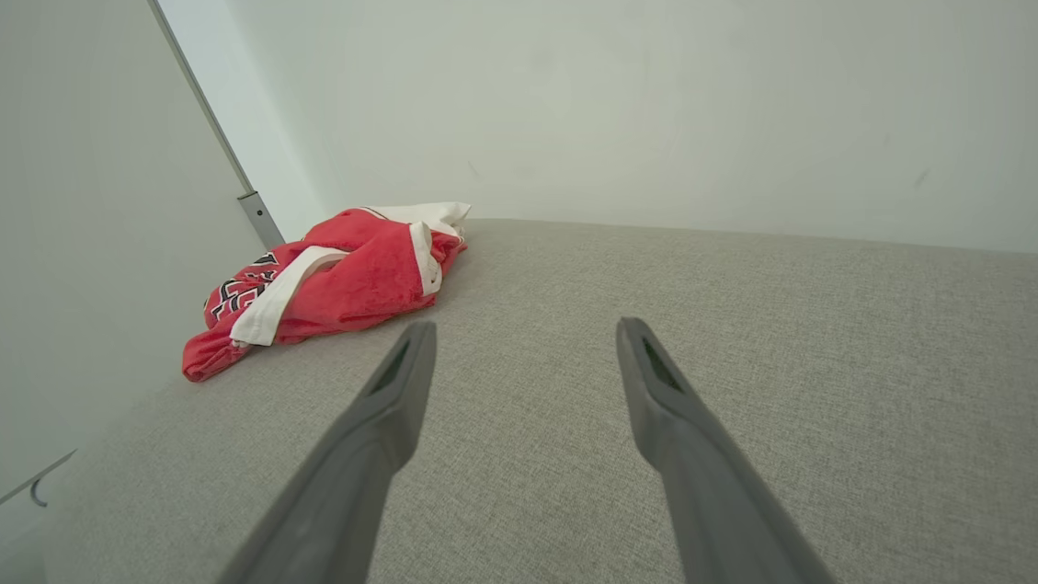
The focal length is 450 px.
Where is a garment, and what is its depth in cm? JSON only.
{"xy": [335, 282], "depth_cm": 33.8}
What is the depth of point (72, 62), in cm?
73.7
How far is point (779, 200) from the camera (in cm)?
50.4
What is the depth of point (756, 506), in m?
0.065
